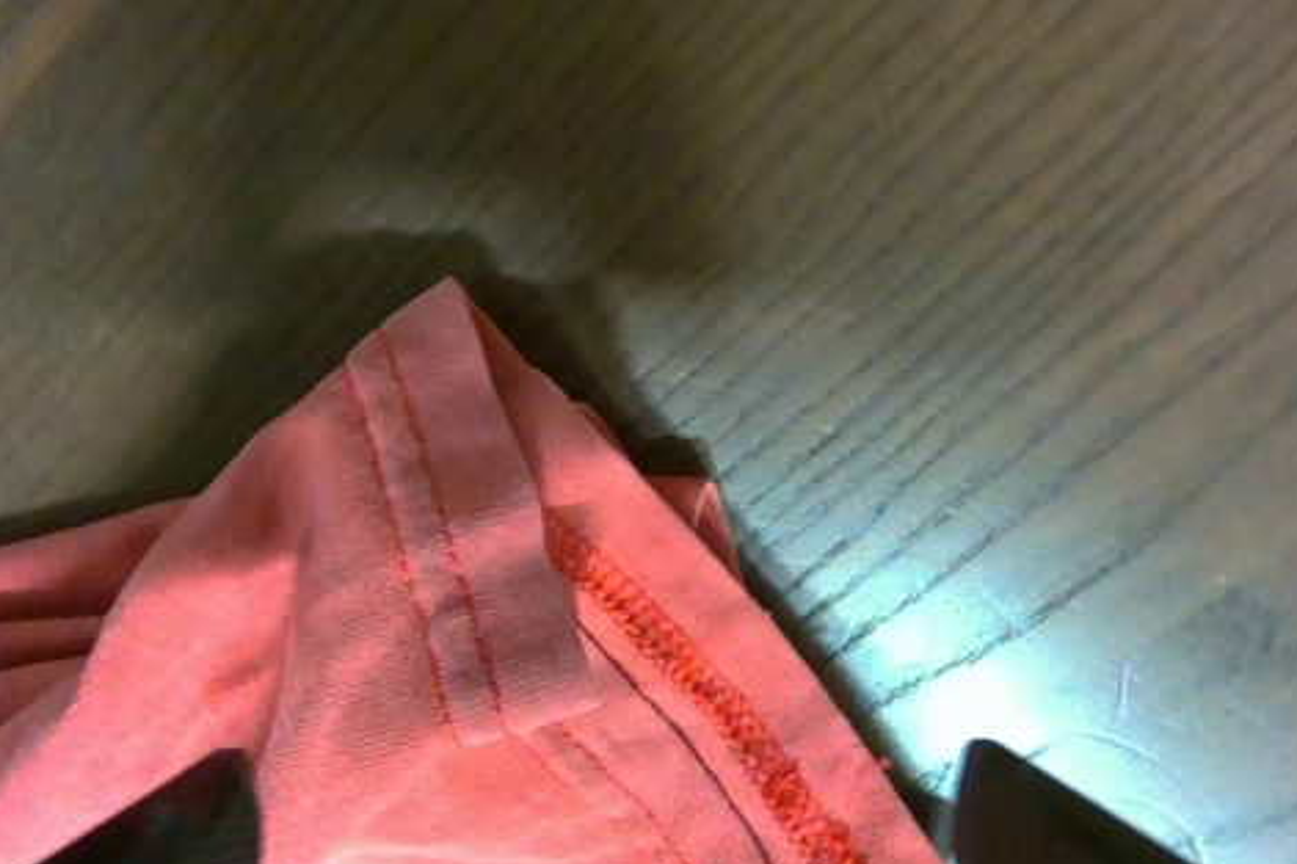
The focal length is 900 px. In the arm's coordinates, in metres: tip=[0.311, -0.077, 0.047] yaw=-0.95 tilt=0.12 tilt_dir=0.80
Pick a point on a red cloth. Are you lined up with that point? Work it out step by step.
Red cloth: at (431, 614)
Where the gripper would land: (605, 647)
Error right in the image: about -0.022 m
Error up in the image: about 0.014 m
Image right, in the arm's axes = (cos(yaw), sin(yaw)) = (cos(-0.95), sin(-0.95)) = (0.582, -0.813)
Image up, in the arm's axes = (-sin(yaw), cos(yaw)) = (0.813, 0.582)
Move = error right * image right + error up * image up = -0.022 * (0.582, -0.813) + 0.014 * (0.813, 0.582) = (-0.001, 0.026) m
Goal = tip + move = (0.311, -0.077) + (-0.001, 0.026) = (0.310, -0.051) m
Length of the move = sqrt((-0.001)^2 + 0.026^2) = 0.026 m
Lined up (within 0.02 m)? 0.026 >= 0.02, so no
